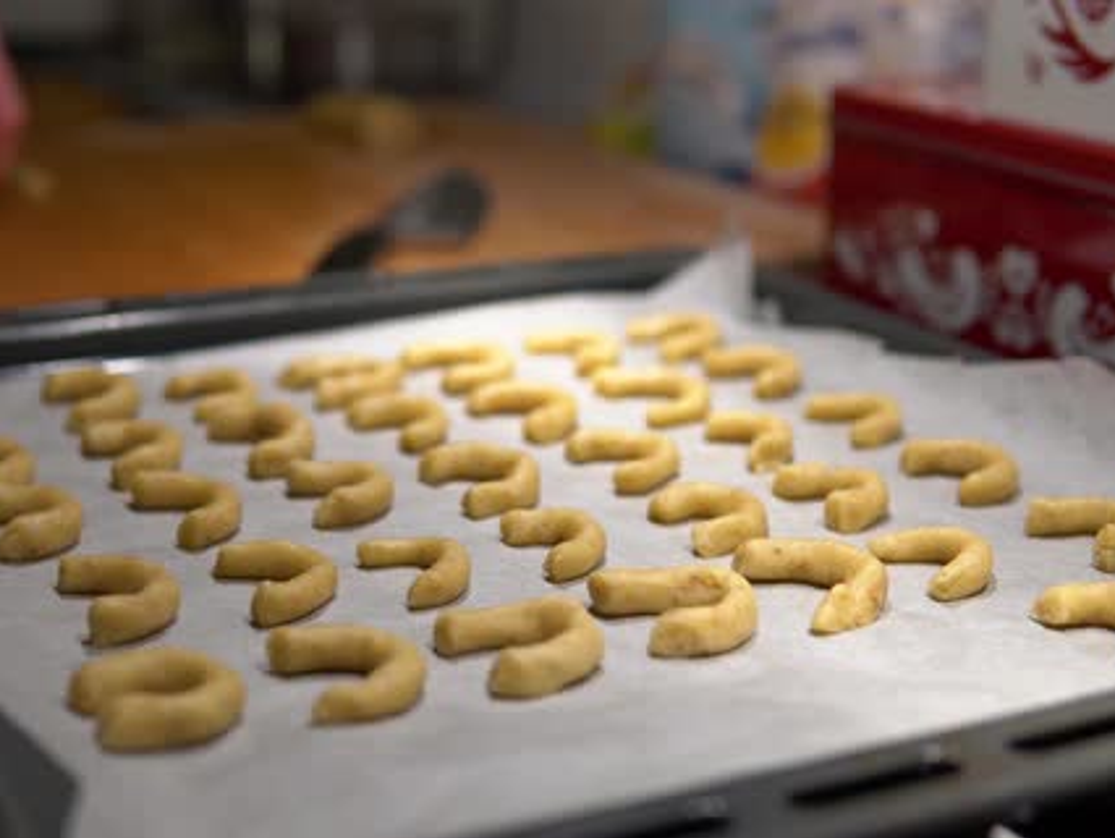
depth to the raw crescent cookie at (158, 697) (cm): 73.4
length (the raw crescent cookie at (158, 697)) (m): 0.050
